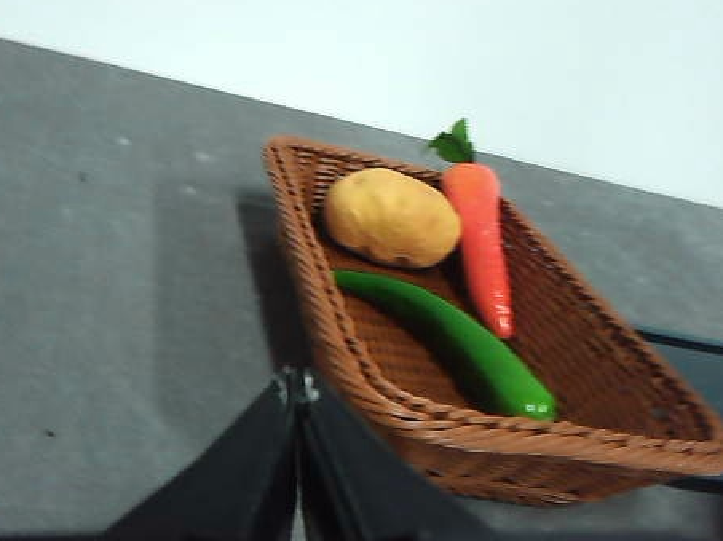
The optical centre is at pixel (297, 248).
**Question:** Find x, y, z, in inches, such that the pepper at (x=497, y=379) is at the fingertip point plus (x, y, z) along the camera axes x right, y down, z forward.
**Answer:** (3.9, 1.5, 8.9)

